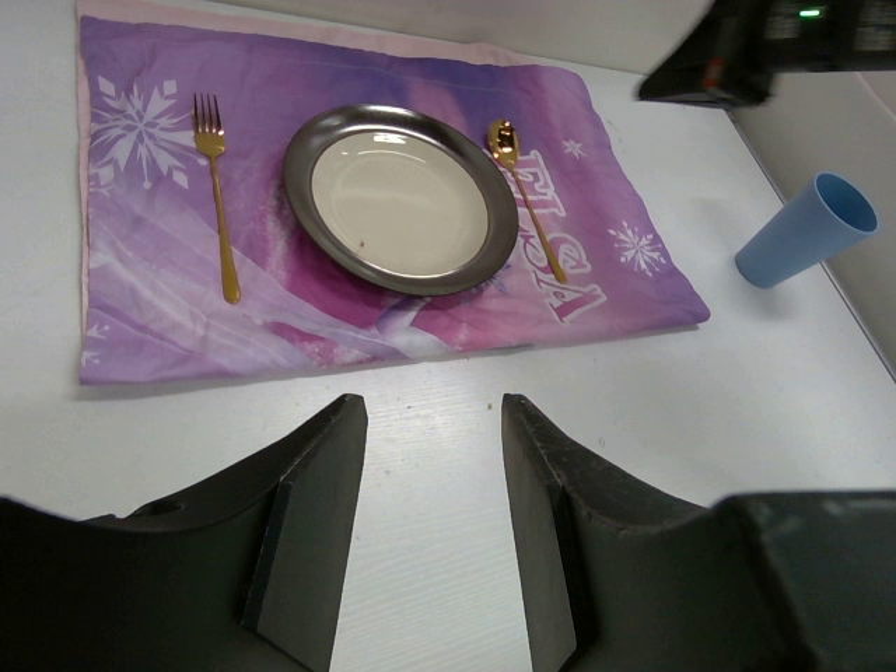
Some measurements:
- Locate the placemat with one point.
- (x=615, y=280)
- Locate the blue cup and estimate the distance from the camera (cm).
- (x=808, y=231), 59 cm
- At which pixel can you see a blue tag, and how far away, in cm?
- I don't see a blue tag.
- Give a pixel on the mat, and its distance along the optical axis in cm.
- (x=420, y=322), 46 cm
